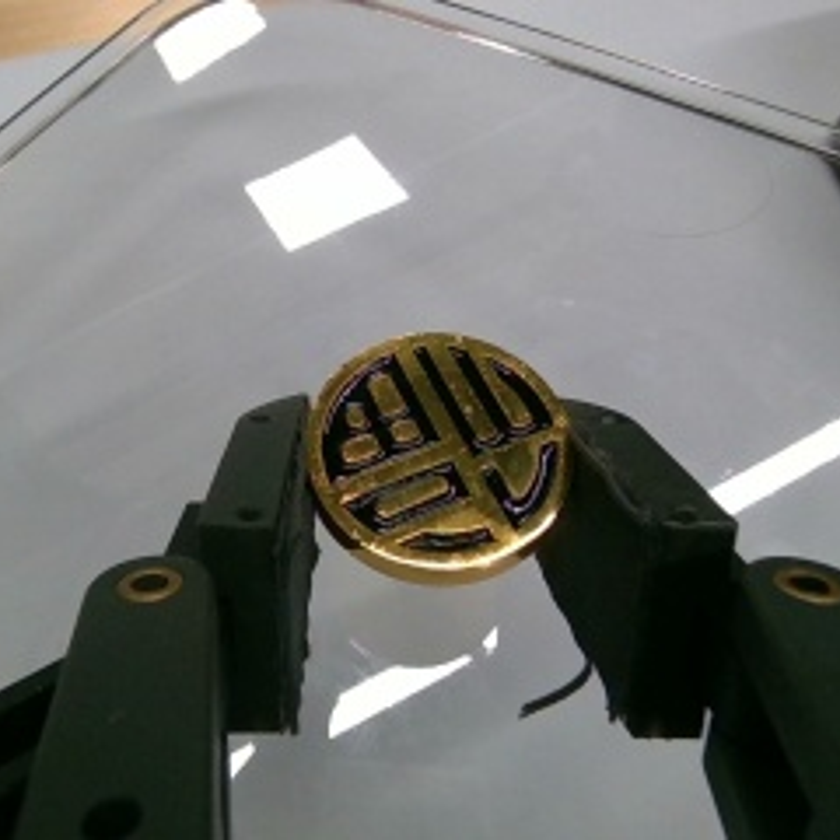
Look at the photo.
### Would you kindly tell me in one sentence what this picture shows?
A black two-fingered gripper is holding a round gold-and-black object above a glossy grey surface.

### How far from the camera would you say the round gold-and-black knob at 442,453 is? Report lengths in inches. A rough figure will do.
4 inches.

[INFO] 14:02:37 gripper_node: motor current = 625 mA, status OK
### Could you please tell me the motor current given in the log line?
625 mA

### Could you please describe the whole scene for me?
Two black gripper fingers hold a round, gold-coloured object with a raised pattern on a black background. Below it is a shiny grey surface with bright white reflections and a clear-looking edge. A bit of a tan, wood-like surface shows in the top left corner.

